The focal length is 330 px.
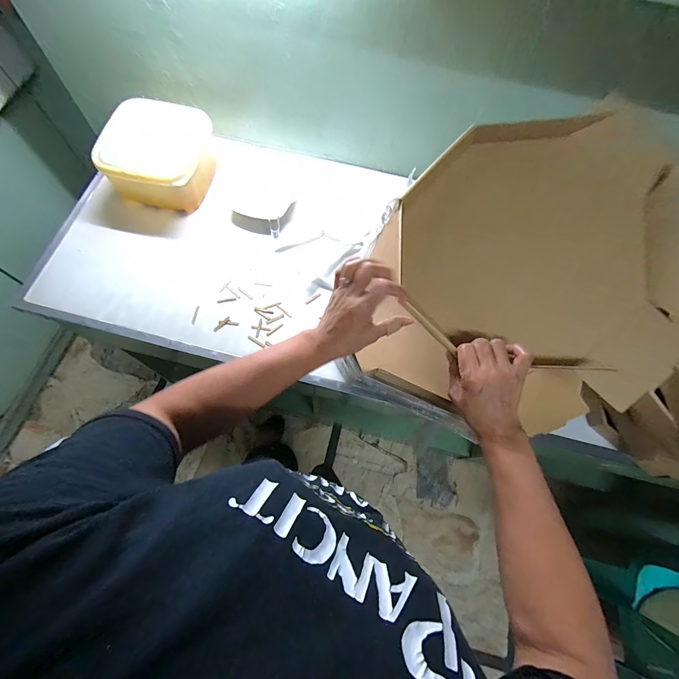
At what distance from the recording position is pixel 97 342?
1363 millimetres

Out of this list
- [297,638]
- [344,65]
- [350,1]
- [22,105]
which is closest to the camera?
[297,638]

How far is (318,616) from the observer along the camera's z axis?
0.187 meters

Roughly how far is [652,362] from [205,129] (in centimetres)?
94.0

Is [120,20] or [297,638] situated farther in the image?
[120,20]

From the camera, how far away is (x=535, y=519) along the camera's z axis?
33.9cm

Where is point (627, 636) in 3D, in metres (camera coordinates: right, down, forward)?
(0.670, 0.697, 0.779)

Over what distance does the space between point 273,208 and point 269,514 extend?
2.465ft

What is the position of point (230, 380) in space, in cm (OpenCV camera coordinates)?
(-12.4, 4.9, 37.6)

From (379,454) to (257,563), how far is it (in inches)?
44.49

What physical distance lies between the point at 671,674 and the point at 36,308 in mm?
1459

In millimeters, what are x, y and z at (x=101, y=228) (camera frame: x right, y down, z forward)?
(-531, -245, 738)

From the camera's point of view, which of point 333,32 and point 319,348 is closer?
point 319,348

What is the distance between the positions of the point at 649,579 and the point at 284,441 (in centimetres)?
108.3

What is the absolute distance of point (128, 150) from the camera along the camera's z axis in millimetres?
727

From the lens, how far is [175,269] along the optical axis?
723 millimetres

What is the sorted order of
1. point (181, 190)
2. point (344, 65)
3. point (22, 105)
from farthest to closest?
point (22, 105)
point (181, 190)
point (344, 65)

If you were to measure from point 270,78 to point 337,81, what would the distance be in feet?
0.477

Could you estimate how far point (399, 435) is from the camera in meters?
1.286

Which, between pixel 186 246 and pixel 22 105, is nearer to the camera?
pixel 186 246

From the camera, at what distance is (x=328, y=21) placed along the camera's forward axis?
0.608 m

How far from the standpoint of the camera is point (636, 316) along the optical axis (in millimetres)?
446

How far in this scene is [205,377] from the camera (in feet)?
1.231
